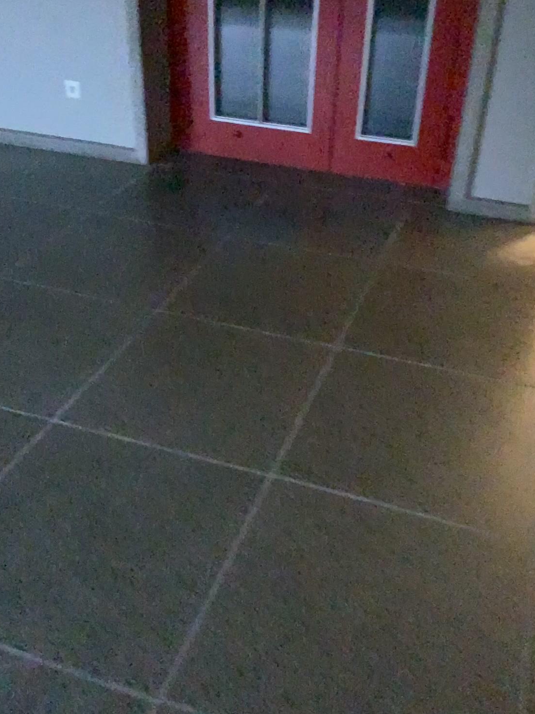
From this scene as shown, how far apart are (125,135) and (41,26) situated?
2.16 ft

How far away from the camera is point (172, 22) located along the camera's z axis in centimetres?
389

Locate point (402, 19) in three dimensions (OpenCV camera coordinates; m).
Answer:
(0.61, -1.53, 3.52)

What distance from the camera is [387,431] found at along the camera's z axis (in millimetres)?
2239

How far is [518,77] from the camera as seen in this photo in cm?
326

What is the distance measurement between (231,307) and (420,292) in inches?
28.7

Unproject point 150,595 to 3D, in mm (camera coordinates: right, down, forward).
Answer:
(-260, 532, 1725)

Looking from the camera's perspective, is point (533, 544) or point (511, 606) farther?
point (533, 544)

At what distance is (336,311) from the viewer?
280 centimetres

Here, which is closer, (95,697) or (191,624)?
(95,697)

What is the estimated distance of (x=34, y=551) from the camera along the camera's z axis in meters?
1.82

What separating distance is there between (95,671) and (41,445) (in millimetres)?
756

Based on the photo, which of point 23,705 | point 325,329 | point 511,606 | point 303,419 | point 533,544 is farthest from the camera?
point 325,329

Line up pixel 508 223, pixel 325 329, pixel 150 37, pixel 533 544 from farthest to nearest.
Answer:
pixel 150 37 → pixel 508 223 → pixel 325 329 → pixel 533 544

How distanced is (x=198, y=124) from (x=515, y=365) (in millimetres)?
2318

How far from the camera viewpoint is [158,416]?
2270 mm

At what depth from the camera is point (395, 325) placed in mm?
2735

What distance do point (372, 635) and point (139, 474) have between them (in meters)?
0.75

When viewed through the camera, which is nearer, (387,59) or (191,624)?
(191,624)

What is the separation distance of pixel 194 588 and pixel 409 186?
103 inches

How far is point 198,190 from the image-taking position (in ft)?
12.4

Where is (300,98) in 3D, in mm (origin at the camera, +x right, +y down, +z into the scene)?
(164, -1289, 3870)

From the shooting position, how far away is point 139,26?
3732 millimetres
